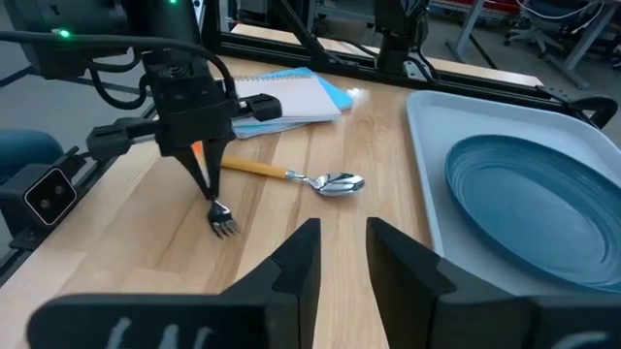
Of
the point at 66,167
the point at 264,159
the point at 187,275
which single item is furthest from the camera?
the point at 264,159

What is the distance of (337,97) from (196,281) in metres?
0.36

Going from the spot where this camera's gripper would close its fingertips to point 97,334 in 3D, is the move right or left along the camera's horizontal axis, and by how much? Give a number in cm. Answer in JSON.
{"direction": "left", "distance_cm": 3.6}

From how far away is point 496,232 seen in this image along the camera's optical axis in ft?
1.19

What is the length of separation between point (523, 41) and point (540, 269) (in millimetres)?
4253

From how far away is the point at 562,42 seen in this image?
126.06 inches

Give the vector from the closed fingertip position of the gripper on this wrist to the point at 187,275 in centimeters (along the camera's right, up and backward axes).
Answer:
(-11.9, -6.9, -16.9)

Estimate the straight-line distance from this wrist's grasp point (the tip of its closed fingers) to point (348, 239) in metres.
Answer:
0.23

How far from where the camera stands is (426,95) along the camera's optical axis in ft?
1.79

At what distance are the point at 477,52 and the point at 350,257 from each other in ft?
11.60

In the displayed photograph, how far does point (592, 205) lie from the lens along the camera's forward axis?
1.317ft

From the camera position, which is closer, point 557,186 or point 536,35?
point 557,186

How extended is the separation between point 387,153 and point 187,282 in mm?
301

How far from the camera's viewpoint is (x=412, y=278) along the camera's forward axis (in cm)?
6.8

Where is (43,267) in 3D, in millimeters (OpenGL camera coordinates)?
(-229, -77, -267)

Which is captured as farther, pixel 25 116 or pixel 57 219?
pixel 25 116

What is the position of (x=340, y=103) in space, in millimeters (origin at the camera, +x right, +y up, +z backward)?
(46, 118, -504)

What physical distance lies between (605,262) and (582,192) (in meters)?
0.10

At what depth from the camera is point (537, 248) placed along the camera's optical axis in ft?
1.16

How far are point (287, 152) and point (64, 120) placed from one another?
1782mm

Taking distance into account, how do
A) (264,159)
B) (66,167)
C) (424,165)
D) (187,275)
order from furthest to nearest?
(424,165) → (264,159) → (66,167) → (187,275)

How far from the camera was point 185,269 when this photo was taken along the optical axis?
0.926ft

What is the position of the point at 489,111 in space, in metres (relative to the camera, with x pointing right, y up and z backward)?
(0.317, 0.116, -0.558)

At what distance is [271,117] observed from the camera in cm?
32.4

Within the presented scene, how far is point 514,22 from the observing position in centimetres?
356.2

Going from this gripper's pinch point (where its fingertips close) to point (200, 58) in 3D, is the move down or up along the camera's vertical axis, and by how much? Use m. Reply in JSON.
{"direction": "up", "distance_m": 0.120}
